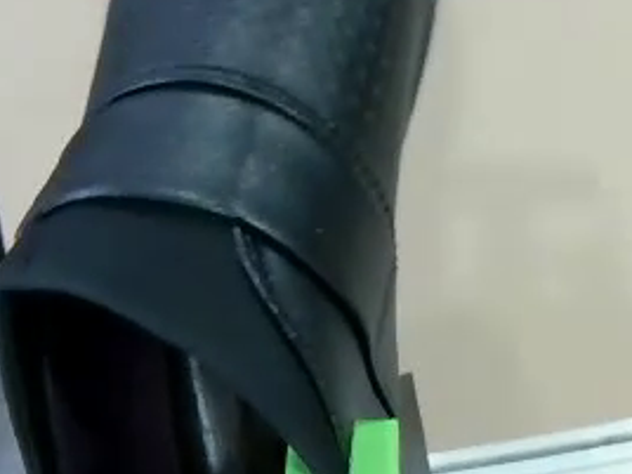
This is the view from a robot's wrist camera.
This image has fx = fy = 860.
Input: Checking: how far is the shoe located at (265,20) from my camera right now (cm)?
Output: roughly 15.5 cm
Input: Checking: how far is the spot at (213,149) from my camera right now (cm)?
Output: roughly 14.0 cm
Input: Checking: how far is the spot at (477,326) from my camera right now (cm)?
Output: roughly 40.7 cm
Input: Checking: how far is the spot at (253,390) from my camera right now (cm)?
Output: roughly 12.7 cm
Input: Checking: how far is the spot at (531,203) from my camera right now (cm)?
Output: roughly 39.9 cm
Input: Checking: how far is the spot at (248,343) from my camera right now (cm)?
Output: roughly 12.9 cm
